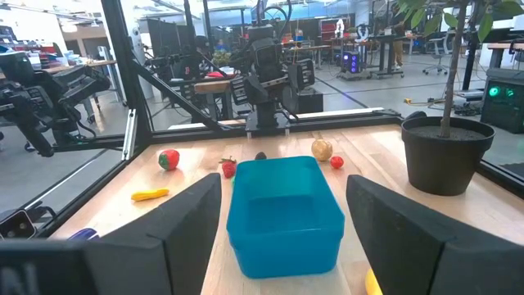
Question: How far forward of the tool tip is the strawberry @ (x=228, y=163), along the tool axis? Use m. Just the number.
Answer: 0.398

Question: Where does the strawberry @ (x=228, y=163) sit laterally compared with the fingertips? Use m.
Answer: left 0.077

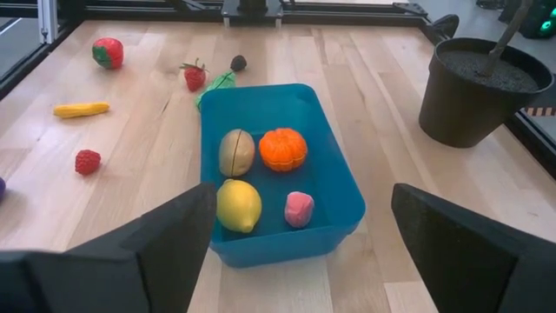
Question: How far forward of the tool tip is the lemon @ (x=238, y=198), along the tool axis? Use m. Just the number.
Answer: 0.125

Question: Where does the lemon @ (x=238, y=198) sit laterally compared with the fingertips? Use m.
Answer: left 0.044

